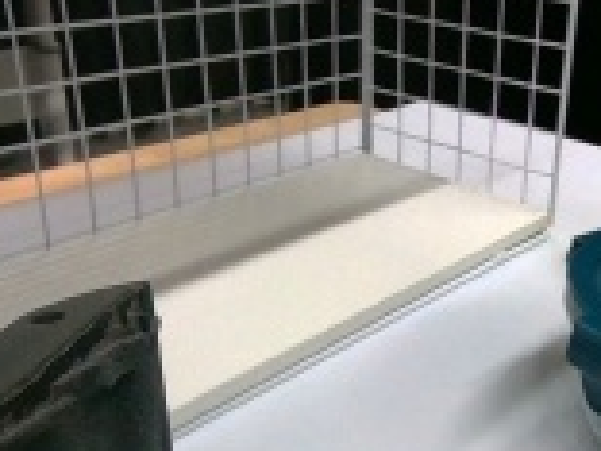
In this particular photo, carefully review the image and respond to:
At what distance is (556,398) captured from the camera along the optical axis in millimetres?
344

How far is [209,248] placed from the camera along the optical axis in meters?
0.457

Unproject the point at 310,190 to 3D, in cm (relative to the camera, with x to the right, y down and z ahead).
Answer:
(0.8, -2.1, 52.8)

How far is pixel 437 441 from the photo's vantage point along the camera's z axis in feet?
1.059

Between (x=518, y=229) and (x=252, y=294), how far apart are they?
0.163 metres

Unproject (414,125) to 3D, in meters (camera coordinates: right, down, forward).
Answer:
(0.094, -0.082, 0.690)

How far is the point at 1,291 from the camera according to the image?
418 mm

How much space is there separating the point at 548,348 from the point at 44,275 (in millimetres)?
241

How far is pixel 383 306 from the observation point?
403 millimetres

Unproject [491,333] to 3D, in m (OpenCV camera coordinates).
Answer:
(0.092, 0.052, 0.396)

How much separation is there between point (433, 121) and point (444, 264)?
0.963 ft

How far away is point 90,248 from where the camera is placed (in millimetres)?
460

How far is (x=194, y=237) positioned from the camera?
0.471 metres

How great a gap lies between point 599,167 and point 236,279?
32.3cm

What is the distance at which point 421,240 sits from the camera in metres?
0.460

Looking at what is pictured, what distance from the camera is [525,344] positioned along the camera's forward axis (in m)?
0.386
